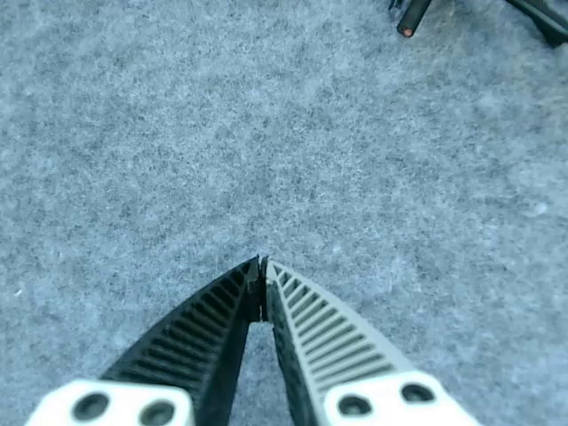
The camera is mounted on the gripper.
Where along the depth axis is the spot at x=291, y=36, counting from the camera?
About 5.4 inches
the depth at the spot at x=287, y=17?
About 5.4 inches
From the camera, how far is the spot at x=194, y=318?
About 3.9 inches
In this picture, how far from the camera is the spot at x=541, y=203?
About 4.7 inches
Depth reading at the spot at x=221, y=120?
About 5.5 inches
